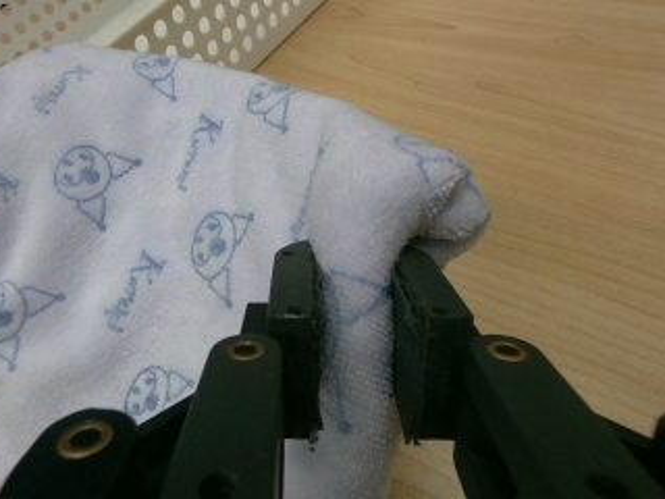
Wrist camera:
Check whether the distance from the camera to the point at (x=235, y=454) is below 100 millimetres. Reply YES or NO.
YES
Tell me whether the point at (x=458, y=190) is closer to the camera than the point at (x=227, y=111). Reply YES or NO.
YES
How far into the scene is the point at (x=420, y=479), counting from the camera (mm)?
163 millimetres
I'm wondering how far the point at (x=458, y=190) is from the point at (x=420, y=479). In mm, please.
117 millimetres
